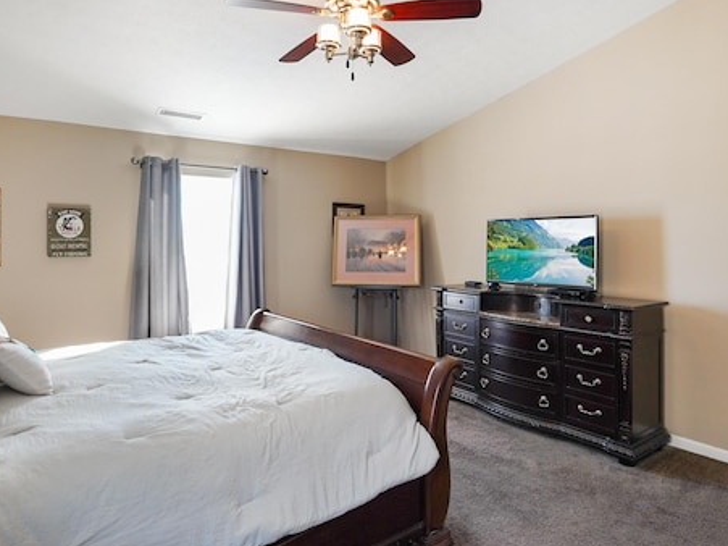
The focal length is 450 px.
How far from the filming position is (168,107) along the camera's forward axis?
371 cm

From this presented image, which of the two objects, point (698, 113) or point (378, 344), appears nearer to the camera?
point (378, 344)

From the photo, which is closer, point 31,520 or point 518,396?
point 31,520

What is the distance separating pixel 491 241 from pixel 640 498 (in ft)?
7.06

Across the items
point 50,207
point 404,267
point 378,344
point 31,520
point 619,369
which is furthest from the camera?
point 404,267

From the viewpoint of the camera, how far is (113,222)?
3.96 meters

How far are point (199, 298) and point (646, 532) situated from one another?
3.87 meters

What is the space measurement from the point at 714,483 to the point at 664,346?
90cm

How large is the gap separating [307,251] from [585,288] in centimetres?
284

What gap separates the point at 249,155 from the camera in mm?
4709

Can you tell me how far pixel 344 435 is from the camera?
5.69 feet

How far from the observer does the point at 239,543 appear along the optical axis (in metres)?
1.44

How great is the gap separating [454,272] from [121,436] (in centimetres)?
387

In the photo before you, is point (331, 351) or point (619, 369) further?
point (619, 369)

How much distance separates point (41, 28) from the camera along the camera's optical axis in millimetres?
2559

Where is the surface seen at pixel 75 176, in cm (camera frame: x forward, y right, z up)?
(376, -248, 83)

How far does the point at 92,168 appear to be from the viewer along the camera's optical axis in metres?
3.84

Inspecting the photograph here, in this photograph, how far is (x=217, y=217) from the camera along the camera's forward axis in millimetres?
4569

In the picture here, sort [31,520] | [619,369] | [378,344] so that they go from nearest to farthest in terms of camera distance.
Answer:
[31,520] → [378,344] → [619,369]

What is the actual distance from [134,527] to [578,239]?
130 inches

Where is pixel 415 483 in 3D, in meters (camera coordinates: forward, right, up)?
(1.94, 0.21, -0.87)

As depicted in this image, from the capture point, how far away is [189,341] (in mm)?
2811

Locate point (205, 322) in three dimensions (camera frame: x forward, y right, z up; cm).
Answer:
(456, -161, -49)
